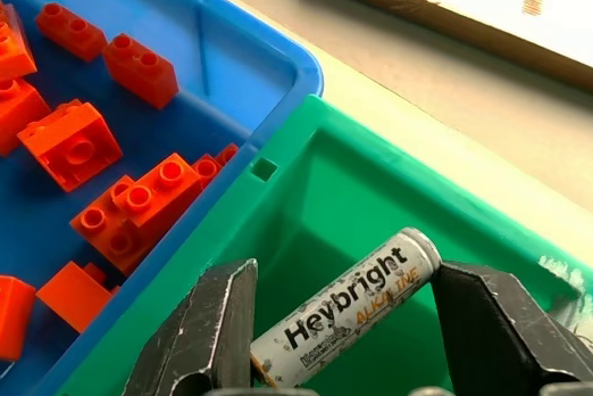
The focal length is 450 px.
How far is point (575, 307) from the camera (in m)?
0.123
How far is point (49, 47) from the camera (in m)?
0.215
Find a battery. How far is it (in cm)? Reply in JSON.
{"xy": [328, 322], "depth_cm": 10.2}
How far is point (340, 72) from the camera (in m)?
0.225
